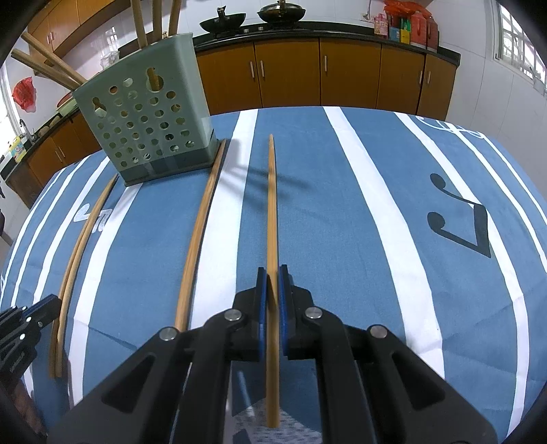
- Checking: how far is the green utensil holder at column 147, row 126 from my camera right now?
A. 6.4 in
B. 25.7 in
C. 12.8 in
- A
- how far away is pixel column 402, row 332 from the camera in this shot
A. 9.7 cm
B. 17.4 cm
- A
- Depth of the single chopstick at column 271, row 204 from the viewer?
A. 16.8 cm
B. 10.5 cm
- A
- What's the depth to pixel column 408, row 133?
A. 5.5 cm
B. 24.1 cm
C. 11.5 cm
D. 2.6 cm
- B
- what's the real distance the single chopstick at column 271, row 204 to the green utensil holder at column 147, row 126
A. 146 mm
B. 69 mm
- A
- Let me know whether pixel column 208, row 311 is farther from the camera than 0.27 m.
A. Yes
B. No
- B
